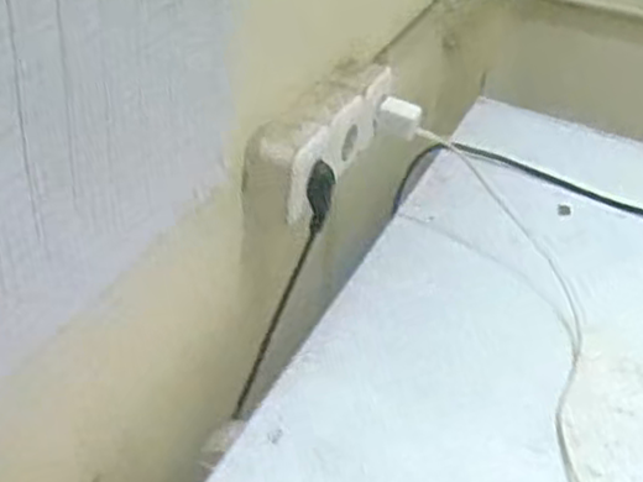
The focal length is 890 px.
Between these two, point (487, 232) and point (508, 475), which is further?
point (487, 232)

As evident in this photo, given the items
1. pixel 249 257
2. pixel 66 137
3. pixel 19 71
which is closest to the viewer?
pixel 19 71

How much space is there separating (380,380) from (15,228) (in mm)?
419

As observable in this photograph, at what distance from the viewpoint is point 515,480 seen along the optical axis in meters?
0.754

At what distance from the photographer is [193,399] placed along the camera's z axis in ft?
2.797

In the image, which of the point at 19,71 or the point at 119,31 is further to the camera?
the point at 119,31

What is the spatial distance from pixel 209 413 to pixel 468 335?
268 millimetres

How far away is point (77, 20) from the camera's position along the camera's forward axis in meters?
0.511

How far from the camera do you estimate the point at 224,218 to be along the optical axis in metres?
0.785

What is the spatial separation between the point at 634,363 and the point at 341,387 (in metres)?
0.296

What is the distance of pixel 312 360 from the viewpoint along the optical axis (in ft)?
2.776

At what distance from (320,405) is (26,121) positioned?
0.401 m

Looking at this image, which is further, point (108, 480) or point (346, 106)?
point (346, 106)

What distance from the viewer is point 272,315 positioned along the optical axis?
0.897 m

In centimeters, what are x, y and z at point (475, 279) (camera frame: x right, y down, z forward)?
(16.7, 4.2, 96.4)

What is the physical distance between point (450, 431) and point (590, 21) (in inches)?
36.41

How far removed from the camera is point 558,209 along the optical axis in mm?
1085

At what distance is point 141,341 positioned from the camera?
2.412ft

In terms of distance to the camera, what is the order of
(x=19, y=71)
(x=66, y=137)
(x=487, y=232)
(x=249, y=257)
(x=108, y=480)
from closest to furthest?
(x=19, y=71) → (x=66, y=137) → (x=108, y=480) → (x=249, y=257) → (x=487, y=232)

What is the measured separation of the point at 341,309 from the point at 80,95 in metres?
0.447

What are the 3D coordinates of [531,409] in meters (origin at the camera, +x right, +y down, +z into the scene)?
(0.191, 0.154, 0.808)

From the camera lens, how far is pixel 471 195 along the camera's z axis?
3.546 feet

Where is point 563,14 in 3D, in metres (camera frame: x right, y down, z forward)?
(0.381, -0.357, 1.397)
